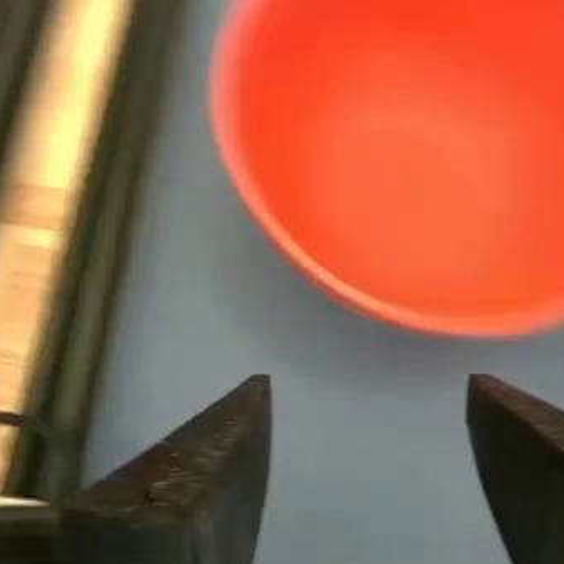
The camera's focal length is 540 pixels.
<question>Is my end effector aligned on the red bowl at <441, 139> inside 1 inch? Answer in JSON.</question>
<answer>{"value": false}</answer>
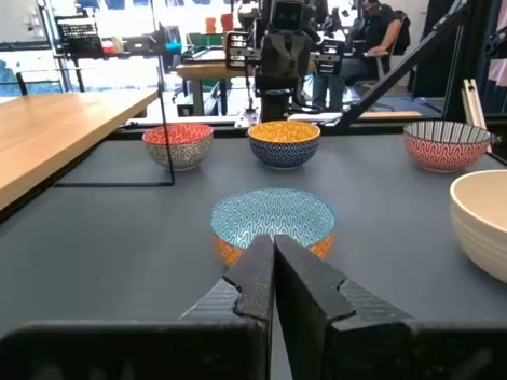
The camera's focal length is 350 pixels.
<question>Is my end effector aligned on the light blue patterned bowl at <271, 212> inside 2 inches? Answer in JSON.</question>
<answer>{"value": false}</answer>
